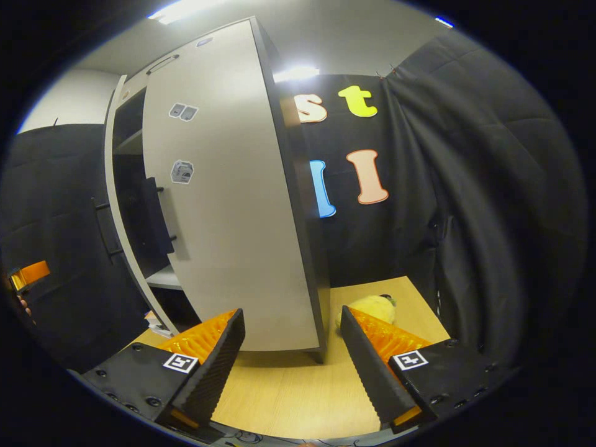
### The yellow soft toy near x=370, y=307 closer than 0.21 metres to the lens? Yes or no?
No

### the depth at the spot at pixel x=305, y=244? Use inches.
11.9 inches

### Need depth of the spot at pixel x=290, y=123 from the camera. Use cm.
31.4 centimetres

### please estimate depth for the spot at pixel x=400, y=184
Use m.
0.869 metres

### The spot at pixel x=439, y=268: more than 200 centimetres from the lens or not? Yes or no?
No

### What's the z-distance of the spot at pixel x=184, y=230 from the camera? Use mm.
301 millimetres

